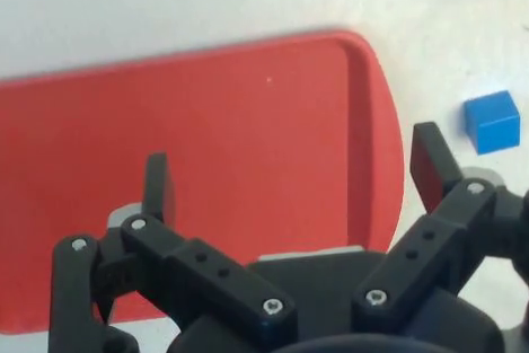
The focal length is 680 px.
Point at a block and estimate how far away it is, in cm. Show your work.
Position in the image: (491, 116)
Edge pixels: (465, 130), (519, 115)
Apparent size = √((519 − 465)² + (130 − 115)²) = 56 px
Real size ≈ 3.7 cm
Distance = focal length × real size / apparent size = 680 × 3.7 / 56 = 44.9 cm
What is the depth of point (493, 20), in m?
0.45
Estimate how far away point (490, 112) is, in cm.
47.7
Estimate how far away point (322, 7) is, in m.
0.44
